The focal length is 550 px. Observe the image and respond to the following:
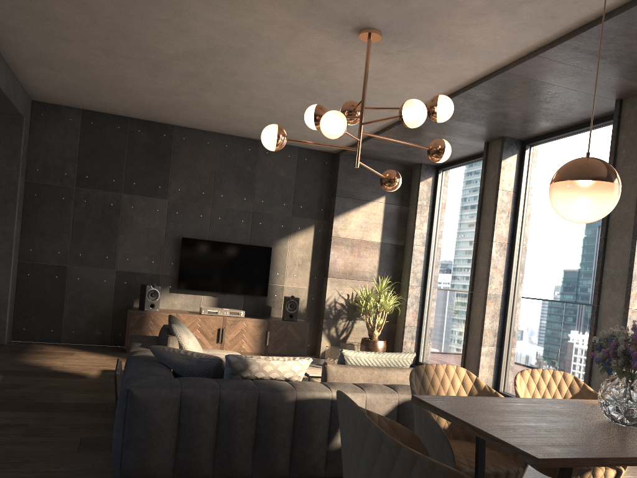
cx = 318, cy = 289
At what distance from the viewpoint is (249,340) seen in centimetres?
741

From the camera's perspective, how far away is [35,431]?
3.67 metres

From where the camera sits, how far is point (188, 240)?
752 cm

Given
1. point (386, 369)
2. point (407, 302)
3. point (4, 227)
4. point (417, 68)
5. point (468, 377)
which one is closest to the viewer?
point (468, 377)

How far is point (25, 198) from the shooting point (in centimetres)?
694

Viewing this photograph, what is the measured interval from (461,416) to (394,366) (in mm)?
1599

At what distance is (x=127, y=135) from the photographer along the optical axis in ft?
23.9

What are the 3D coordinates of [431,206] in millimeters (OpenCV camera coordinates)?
(1677, -1233, 8161)

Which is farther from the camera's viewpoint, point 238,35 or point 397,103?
point 397,103

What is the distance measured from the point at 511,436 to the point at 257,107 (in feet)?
17.5

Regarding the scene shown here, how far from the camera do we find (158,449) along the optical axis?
2795 mm

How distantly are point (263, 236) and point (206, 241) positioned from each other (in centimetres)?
83

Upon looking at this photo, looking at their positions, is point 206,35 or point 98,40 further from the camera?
point 98,40

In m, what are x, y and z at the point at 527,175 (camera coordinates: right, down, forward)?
(2.39, -1.31, 6.28)

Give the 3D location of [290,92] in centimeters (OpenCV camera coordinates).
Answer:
(-29, -201, 562)

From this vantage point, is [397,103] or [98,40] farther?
[397,103]

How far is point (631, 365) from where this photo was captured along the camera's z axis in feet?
6.75

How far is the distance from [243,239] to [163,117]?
1.92m

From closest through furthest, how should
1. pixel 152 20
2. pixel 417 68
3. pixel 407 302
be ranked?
pixel 152 20 → pixel 417 68 → pixel 407 302

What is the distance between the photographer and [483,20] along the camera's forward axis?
3722 mm

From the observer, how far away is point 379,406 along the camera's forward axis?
3.19m

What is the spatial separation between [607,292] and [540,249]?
1312mm

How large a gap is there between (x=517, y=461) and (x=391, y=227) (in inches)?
238
